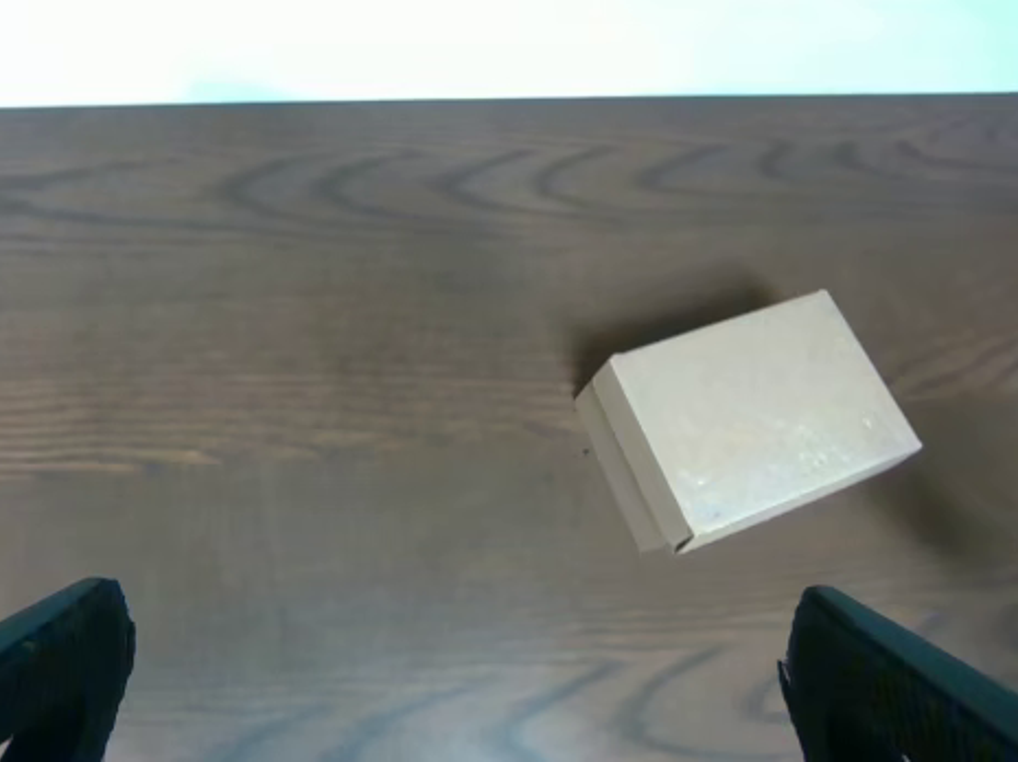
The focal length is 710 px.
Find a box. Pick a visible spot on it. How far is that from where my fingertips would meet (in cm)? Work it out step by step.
Where the fingertips would meet: at (446, 620), depth ≈ 9.5 cm
Box: at (743, 419), depth ≈ 50.9 cm
Ahead = object depth - fingertip depth = 50.9 - 9.5 = 41.4 cm
Right of the fingertips ≈ 20.8 cm
Down from the fingertips ≈ 0.3 cm
Distance = √(ahead² + right² + down²) = √(41.4² + 20.8² + 0.3²) = 46.3 cm
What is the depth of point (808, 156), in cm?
75.4
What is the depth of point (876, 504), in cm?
60.9
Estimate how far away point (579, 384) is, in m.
0.619
